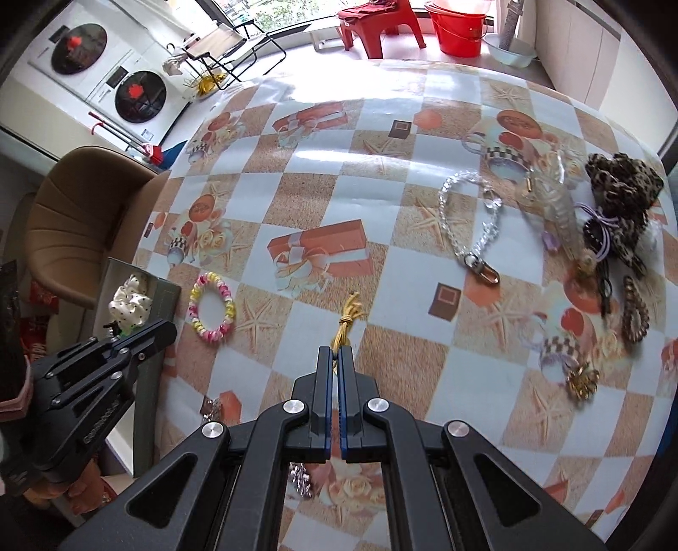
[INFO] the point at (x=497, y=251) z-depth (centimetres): 17.4
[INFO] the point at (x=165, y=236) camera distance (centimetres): 31.8
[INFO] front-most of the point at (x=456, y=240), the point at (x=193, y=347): point at (x=456, y=240)
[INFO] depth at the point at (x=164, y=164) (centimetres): 138.1
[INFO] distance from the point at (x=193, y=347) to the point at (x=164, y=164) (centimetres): 177.9
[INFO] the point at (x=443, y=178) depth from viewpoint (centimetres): 20.1
